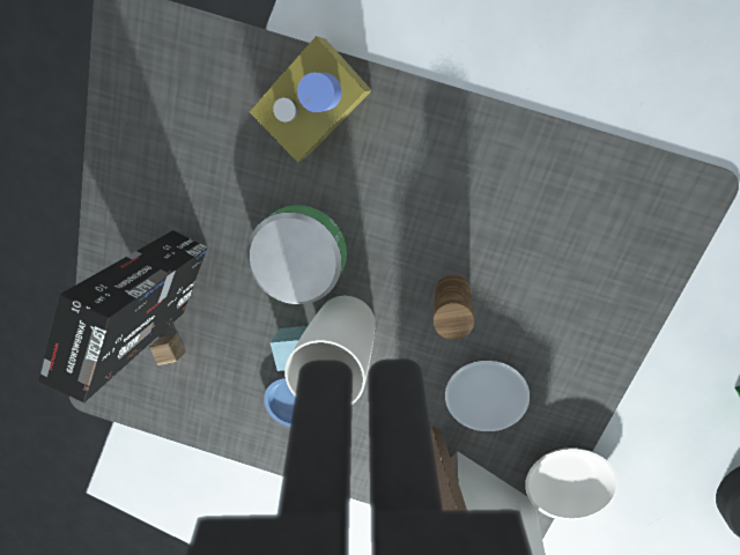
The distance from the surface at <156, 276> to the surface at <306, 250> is 0.122m.
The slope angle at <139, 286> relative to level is 90°.
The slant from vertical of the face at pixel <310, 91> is 90°.
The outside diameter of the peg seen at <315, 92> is 0.027m.
